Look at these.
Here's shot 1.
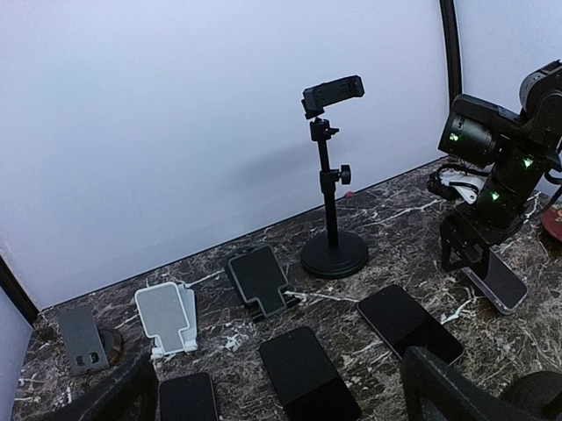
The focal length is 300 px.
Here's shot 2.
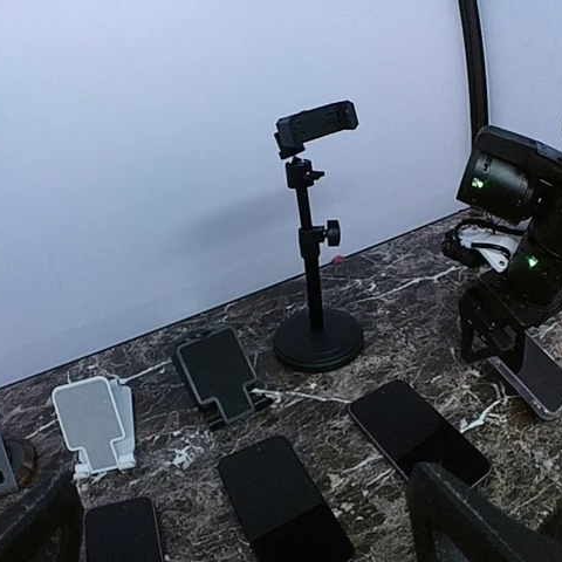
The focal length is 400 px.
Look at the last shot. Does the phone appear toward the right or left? right
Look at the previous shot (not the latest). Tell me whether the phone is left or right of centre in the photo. right
